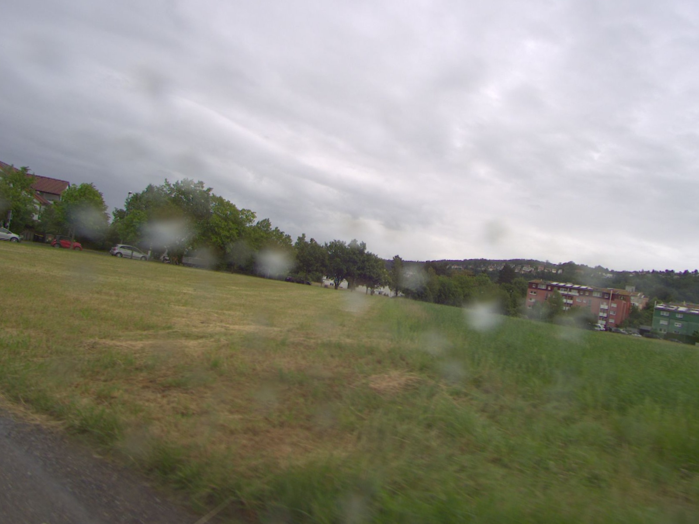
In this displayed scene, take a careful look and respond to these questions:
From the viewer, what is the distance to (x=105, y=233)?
224ft

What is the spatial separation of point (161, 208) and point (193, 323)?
50.4m

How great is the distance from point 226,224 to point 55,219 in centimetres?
1968

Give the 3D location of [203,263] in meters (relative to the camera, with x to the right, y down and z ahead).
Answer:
(-19.71, 0.20, 59.72)

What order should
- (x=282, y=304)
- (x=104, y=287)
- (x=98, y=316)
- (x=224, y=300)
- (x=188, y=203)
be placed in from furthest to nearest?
(x=188, y=203) → (x=282, y=304) → (x=224, y=300) → (x=104, y=287) → (x=98, y=316)

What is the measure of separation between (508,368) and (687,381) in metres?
3.53

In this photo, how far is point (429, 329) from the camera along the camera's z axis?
12.1 meters

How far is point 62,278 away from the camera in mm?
14347

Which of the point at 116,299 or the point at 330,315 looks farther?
the point at 330,315

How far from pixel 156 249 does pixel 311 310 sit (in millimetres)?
58978

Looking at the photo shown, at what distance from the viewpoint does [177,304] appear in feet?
38.2

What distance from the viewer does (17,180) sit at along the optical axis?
57.6 meters

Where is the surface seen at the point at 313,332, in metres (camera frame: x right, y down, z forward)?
(-0.73, 1.40, 8.81)

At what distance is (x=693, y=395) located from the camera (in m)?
6.11

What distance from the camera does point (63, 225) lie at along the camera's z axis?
2184 inches

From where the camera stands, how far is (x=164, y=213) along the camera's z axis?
53137mm

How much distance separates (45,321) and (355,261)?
217 feet

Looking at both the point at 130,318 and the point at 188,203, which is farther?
the point at 188,203

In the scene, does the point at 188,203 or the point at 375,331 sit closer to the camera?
the point at 375,331

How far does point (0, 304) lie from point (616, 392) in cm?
1040

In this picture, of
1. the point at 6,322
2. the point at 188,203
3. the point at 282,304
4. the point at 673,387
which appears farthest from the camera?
the point at 188,203

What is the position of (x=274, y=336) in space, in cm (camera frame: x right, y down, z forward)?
(-139, 134, 810)

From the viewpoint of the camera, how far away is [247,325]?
9988 mm
